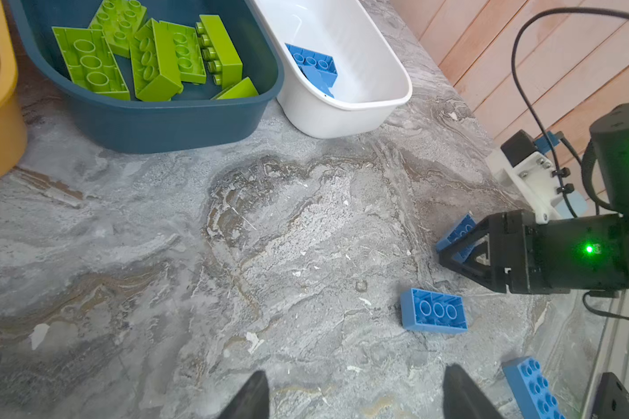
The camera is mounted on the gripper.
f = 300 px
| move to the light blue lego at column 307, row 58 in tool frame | 0.059 m left, 0.079 m up and 0.328 m forward |
